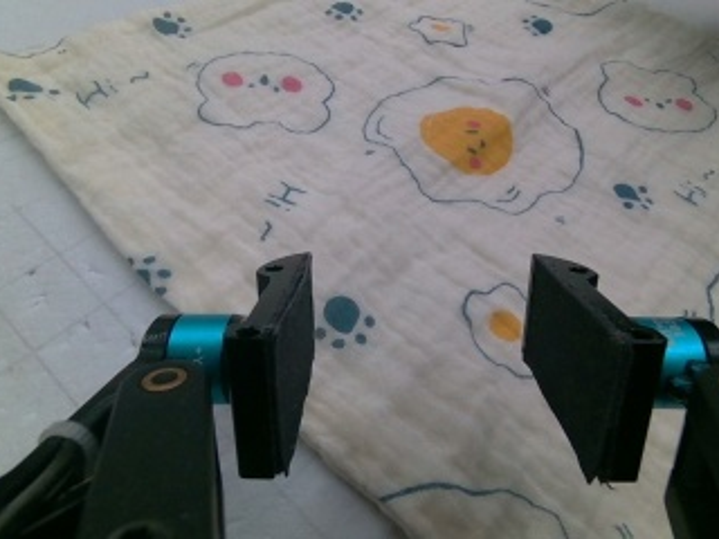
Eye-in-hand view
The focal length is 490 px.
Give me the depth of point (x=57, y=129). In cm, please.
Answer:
Around 17.4 centimetres.
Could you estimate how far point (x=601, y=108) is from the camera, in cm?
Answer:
Around 21.4 centimetres.
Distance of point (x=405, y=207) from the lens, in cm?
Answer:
Around 16.8 centimetres.
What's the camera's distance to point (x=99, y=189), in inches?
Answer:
Around 6.3 inches.
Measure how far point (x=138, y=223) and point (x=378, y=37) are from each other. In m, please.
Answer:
Around 0.145 metres.
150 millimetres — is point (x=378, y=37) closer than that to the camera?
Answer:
Nope.
